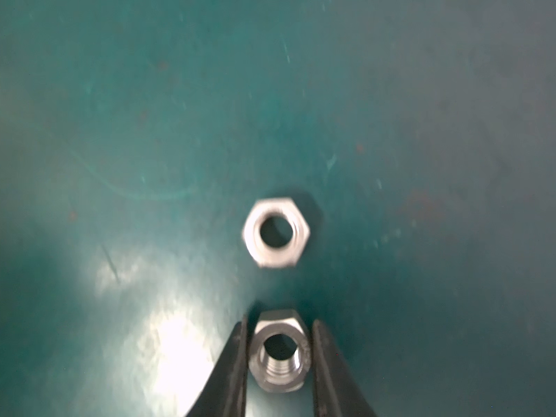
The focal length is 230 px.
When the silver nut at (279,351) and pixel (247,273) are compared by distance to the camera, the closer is the silver nut at (279,351).
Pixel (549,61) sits 10.4 cm from the camera.
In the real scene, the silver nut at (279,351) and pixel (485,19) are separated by 15.8 cm, point to point.
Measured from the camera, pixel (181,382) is 10.1 cm away.
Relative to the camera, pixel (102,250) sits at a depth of 10.3 cm.
